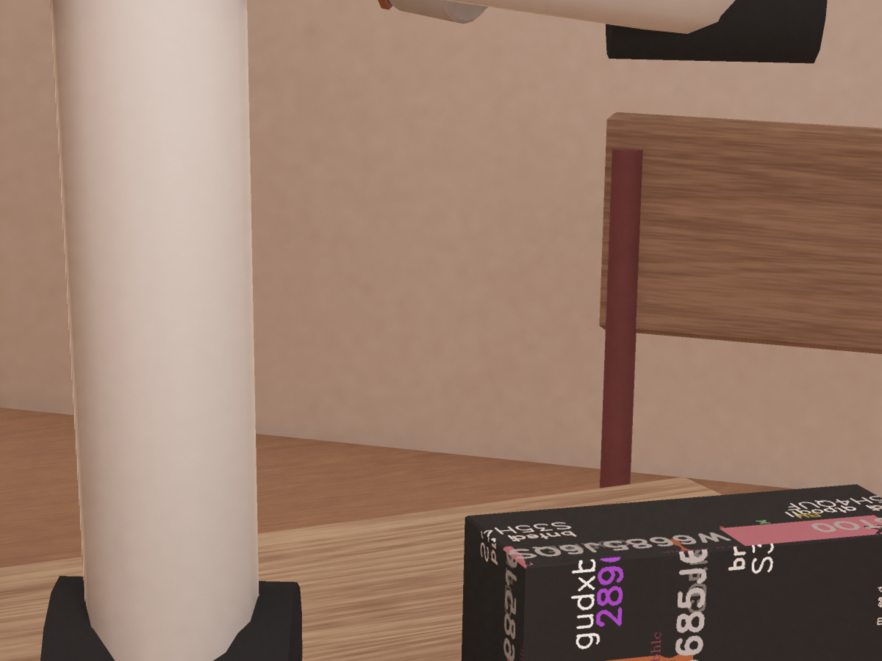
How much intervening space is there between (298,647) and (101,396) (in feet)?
0.50

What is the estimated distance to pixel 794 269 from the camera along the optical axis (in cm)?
216.5

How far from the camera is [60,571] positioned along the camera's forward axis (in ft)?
4.45

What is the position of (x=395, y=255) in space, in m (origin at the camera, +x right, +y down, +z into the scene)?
(-0.077, -0.129, 4.203)

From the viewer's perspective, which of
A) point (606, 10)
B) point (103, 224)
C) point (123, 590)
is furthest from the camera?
point (606, 10)

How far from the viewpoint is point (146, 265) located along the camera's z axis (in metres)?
0.81

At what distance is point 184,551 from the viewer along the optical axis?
2.807 feet

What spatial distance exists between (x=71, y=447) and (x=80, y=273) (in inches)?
136.24

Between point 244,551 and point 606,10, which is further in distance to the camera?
point 606,10

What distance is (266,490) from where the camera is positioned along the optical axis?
4.01 meters

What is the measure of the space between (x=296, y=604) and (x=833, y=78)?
122.93 inches

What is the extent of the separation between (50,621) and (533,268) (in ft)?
10.72

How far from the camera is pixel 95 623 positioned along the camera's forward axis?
88.5 centimetres

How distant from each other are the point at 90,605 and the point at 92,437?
73 millimetres

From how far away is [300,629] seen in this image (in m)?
0.95

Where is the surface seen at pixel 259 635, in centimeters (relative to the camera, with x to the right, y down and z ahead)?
(-6.6, 11.0, 88.6)

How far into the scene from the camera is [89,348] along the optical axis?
2.720 feet

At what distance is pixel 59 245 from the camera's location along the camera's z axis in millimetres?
4387

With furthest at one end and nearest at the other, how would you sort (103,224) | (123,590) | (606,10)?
1. (606,10)
2. (123,590)
3. (103,224)

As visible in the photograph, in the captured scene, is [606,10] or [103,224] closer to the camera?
[103,224]

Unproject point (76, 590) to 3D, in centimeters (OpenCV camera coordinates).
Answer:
(-13.4, 9.6, 90.4)

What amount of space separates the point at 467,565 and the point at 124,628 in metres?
0.13

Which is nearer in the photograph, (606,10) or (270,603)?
(270,603)
